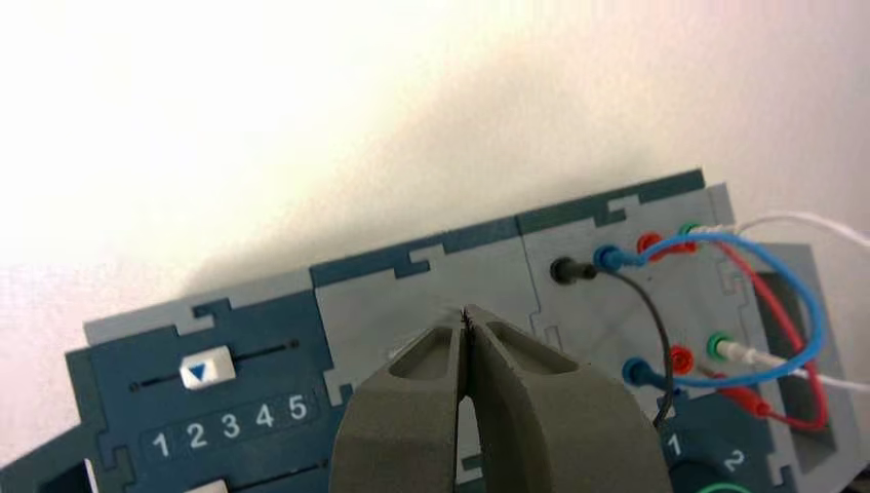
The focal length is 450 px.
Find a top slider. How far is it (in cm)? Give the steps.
Pixel: (205, 371)
Opposite edges: (181, 376), (231, 361)
Span in pixels = sqrt((231 - 181)^2 + (376 - 361)^2) = 52 px
Real span: about 2.2 cm
Distance from the camera = focal length * real span / span in pixels = 450 * 2.2 / 52 = 19.0 cm
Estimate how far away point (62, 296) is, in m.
0.270
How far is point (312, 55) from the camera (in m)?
0.289
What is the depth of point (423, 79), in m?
0.296
